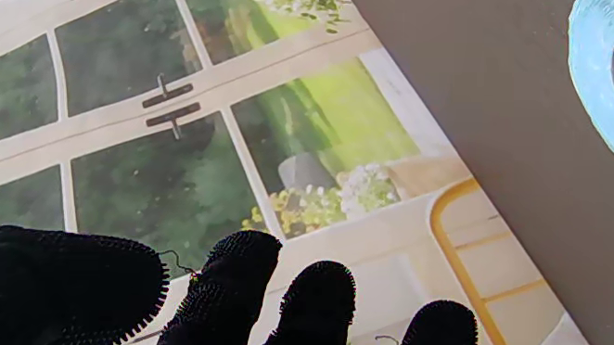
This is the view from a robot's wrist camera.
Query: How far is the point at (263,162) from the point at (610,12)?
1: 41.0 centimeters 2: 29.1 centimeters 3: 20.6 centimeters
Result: 1
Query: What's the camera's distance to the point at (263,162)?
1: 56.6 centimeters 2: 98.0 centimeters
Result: 1
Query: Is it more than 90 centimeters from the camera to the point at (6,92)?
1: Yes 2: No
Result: 2
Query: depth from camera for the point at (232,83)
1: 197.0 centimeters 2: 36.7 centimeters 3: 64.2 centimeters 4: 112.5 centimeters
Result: 3
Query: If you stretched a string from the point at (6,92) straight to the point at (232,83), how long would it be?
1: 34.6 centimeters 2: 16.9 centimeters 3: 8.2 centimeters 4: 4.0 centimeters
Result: 1
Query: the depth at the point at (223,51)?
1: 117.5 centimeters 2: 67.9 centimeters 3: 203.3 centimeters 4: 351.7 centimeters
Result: 2
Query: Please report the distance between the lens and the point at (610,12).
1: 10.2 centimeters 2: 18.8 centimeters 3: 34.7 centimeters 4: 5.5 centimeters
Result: 2
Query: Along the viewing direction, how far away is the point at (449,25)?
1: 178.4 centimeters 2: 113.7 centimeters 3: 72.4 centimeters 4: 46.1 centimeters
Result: 4
